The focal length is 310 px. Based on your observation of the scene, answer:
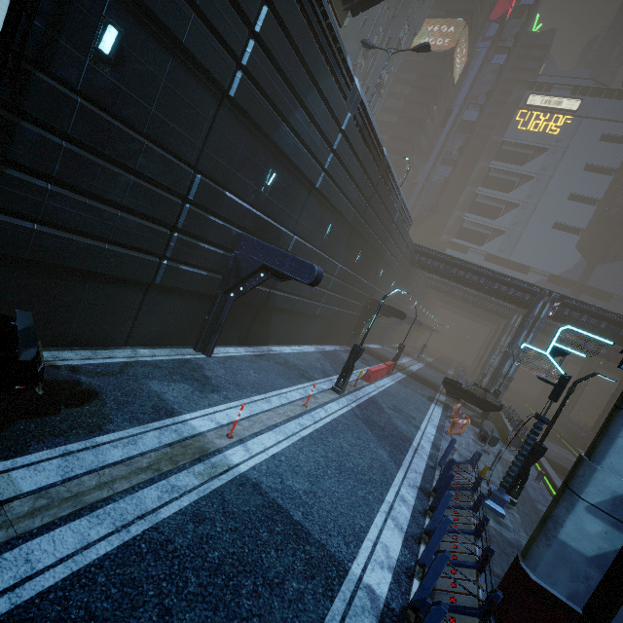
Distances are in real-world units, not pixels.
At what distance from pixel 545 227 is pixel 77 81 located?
76.8 m

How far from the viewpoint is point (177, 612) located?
3996 millimetres

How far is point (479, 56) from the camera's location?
62969 millimetres

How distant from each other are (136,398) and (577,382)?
14.1 meters

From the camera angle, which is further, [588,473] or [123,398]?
[123,398]

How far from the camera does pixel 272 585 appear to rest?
4.85m

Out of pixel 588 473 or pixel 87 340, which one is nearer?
pixel 588 473

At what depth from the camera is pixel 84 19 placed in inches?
241

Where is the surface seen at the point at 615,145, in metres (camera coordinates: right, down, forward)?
(57.10, -31.15, 58.47)

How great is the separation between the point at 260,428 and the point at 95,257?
630 cm

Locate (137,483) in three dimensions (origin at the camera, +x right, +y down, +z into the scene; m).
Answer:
(-3.07, 3.04, 5.51)

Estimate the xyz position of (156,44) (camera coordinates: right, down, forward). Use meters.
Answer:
(-3.61, -6.22, 7.25)

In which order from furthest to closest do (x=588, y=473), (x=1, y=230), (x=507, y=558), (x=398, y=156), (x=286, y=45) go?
(x=398, y=156) → (x=286, y=45) → (x=507, y=558) → (x=1, y=230) → (x=588, y=473)

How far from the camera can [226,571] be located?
475cm

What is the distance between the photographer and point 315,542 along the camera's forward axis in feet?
19.7

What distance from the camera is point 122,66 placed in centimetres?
691

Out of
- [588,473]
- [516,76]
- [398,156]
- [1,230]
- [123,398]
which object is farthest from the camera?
[516,76]

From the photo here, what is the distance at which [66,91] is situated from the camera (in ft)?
20.5

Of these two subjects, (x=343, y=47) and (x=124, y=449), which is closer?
(x=124, y=449)

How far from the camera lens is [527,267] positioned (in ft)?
208

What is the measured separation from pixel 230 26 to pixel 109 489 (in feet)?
35.9

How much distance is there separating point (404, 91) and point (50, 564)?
75.0 m

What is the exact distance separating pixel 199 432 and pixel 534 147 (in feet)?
275
